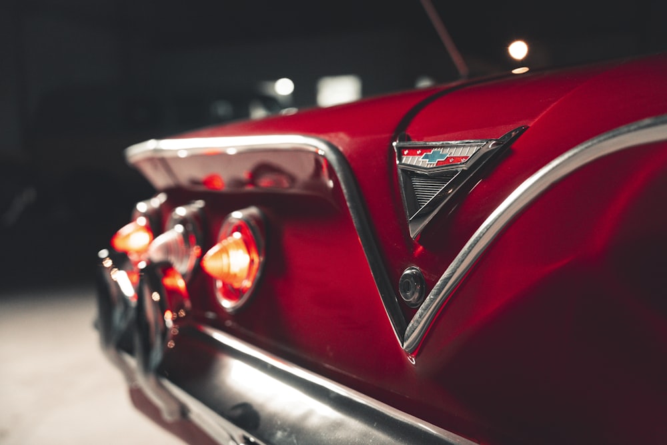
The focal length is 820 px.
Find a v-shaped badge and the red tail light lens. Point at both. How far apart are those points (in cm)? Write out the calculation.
V-shaped badge: at (440, 171), depth ≈ 84.3 cm
Red tail light lens: at (237, 257), depth ≈ 106.7 cm
Difference across the image ≈ 25.4 cm
Depth difference = 106.7 - 84.3 = 22.4 cm
Total distance = √(difference across the image² + depth difference²) = √(25.4² + 22.4²) = 33.9 cm
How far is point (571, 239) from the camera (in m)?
0.77
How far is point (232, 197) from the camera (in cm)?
113.2
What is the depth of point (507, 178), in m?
0.81
